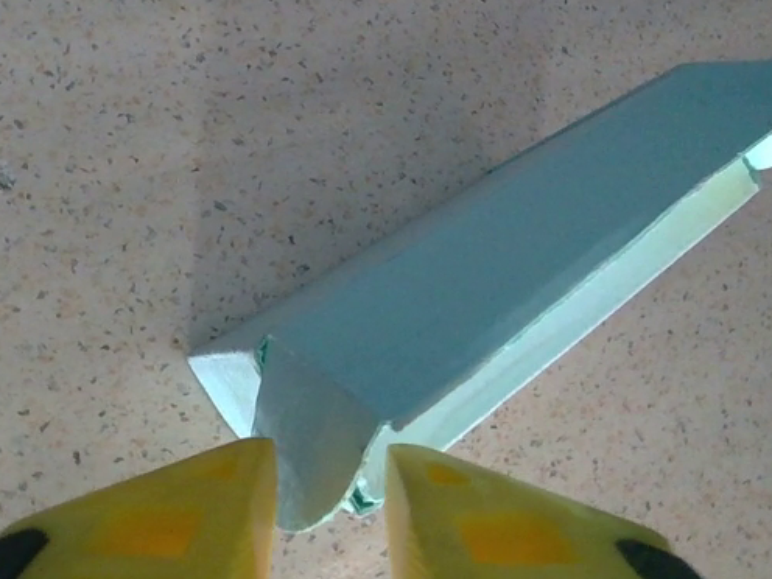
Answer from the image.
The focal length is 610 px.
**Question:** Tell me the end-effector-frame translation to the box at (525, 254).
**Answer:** 0.036 m right, 0.021 m up, 0.034 m forward

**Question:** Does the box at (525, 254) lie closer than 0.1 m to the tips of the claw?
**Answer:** yes

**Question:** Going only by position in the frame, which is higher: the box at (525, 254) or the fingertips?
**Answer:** the box at (525, 254)

